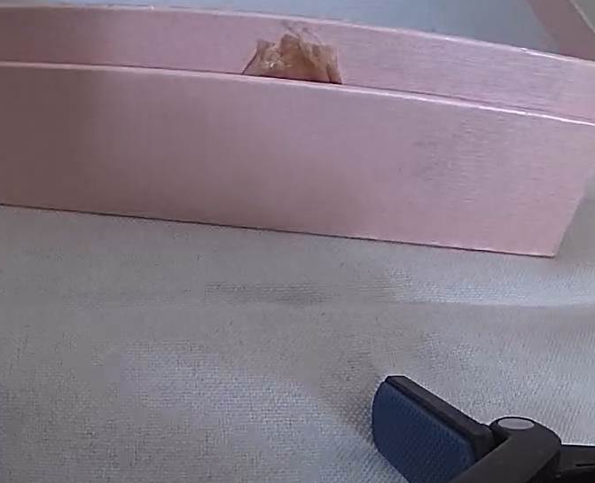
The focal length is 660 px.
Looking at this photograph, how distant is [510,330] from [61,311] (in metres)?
0.12

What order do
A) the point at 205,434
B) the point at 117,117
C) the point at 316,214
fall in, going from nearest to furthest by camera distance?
the point at 205,434 → the point at 117,117 → the point at 316,214

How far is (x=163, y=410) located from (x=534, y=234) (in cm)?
12.2

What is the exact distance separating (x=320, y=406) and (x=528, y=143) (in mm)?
89

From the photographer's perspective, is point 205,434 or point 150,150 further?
point 150,150

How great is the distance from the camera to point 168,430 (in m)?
0.14

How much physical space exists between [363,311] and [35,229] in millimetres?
96

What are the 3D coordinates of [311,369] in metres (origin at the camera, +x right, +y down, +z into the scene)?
(0.004, 0.031, 0.162)

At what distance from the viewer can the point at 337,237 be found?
0.20 m

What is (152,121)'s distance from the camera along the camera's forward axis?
166mm

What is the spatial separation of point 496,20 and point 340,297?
5.67 inches

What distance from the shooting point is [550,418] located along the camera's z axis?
0.528 feet

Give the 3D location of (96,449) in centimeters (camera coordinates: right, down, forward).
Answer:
(-4.3, 4.7, 13.7)

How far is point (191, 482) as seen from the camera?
0.14 m

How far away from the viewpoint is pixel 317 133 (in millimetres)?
171

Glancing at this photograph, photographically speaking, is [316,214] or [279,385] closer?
[279,385]

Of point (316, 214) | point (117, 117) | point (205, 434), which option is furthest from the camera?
point (316, 214)

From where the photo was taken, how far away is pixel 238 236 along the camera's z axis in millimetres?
191

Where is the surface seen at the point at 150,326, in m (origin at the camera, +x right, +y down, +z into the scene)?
(-0.037, 0.022, 0.163)

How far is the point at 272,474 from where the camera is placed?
140 millimetres

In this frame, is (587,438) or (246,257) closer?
(587,438)

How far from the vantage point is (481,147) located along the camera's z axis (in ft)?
0.57

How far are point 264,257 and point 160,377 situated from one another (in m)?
0.05
